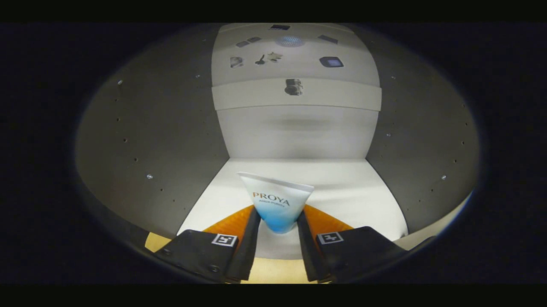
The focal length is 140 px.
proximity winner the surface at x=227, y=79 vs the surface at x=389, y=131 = surface at x=389, y=131
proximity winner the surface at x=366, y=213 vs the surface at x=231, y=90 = surface at x=366, y=213
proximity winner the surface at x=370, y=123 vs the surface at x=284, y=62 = surface at x=284, y=62
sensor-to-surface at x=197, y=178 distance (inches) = 9.4
